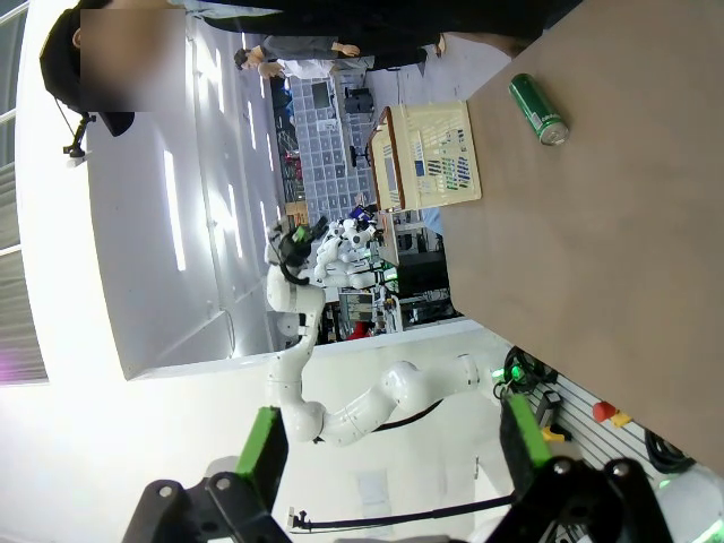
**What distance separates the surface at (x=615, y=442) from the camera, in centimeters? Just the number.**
67.1

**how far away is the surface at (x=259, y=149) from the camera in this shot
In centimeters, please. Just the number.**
649.7

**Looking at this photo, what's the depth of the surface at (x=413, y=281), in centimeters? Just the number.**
349.5

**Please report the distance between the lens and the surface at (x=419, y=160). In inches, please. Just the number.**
35.9

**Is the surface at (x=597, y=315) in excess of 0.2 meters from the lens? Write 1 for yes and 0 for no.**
1

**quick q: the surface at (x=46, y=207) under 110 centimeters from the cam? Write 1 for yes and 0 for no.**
0

